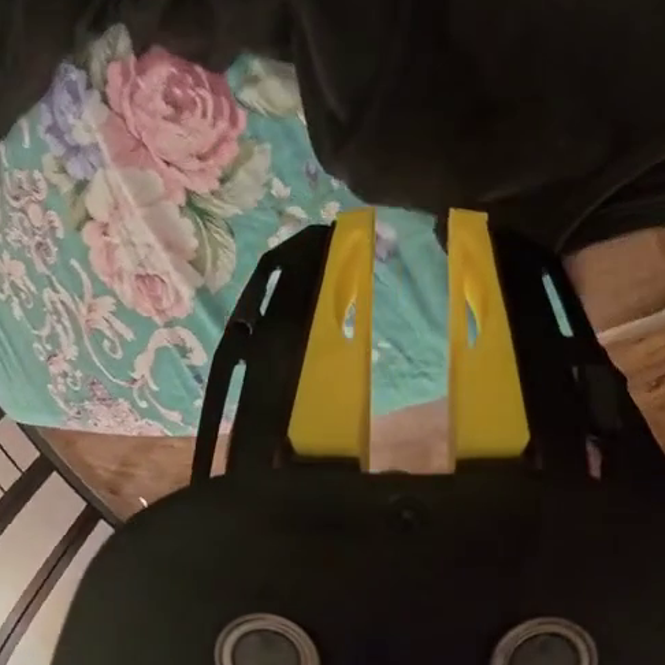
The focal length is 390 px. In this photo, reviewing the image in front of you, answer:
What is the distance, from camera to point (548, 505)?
5.2 centimetres

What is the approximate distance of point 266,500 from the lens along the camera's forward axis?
6.1 centimetres

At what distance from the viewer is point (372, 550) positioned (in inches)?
2.10

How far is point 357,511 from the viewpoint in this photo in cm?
5.8

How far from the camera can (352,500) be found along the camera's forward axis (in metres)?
0.06

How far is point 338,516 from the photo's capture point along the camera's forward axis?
5.8 cm

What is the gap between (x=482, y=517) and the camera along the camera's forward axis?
2.09 inches

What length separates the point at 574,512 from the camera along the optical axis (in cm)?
5.0
